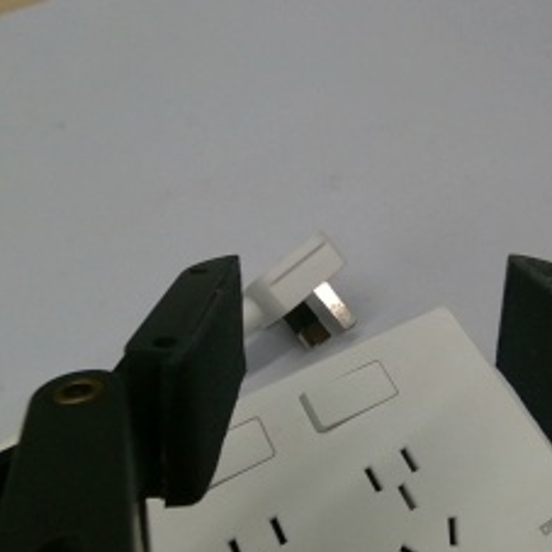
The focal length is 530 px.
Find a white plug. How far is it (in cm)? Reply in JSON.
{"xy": [278, 295], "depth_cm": 18.1}
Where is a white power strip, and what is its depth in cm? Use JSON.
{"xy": [392, 480], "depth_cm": 15.8}
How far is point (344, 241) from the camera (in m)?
0.235
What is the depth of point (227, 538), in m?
0.147
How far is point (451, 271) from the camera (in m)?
0.230
